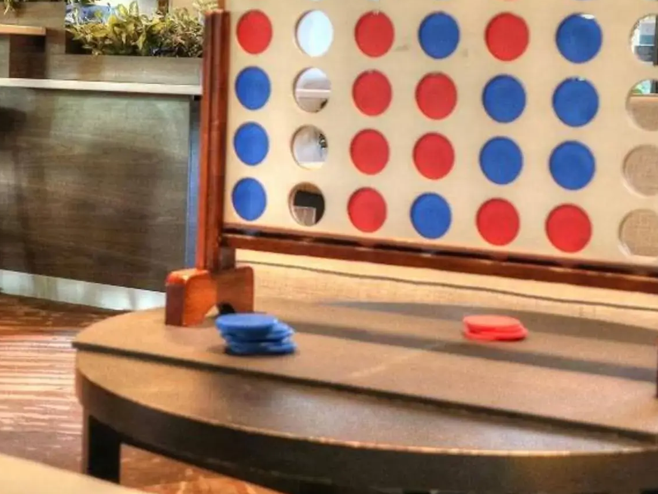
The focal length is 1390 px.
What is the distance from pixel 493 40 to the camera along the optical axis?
1675mm

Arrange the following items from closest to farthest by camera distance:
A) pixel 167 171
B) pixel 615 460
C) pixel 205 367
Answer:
pixel 615 460, pixel 205 367, pixel 167 171

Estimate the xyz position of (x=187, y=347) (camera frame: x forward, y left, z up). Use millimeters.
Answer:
(1658, 170, -120)

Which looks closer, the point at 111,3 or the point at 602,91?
the point at 602,91

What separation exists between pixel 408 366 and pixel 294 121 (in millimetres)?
398

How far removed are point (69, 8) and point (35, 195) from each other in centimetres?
74

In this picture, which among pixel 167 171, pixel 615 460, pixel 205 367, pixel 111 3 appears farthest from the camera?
pixel 111 3

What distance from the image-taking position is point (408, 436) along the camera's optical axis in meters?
1.31

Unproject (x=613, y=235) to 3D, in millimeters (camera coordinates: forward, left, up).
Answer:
(1638, -331, 14)

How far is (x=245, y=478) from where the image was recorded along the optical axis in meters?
1.58

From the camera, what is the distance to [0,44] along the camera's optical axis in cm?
534

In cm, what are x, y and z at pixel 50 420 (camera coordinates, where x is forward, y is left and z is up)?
(353, 71, -44)

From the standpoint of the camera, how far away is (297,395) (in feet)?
4.80

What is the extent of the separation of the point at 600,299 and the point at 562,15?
4.14 feet

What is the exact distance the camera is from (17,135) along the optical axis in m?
5.34

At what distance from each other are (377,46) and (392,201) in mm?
196

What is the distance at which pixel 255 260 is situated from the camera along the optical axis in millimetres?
3195

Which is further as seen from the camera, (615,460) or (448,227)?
(448,227)

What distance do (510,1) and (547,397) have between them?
0.49 meters

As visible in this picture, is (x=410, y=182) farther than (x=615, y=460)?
Yes

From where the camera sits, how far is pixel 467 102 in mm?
1701

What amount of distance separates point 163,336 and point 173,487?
1.32m

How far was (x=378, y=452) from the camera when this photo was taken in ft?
4.18
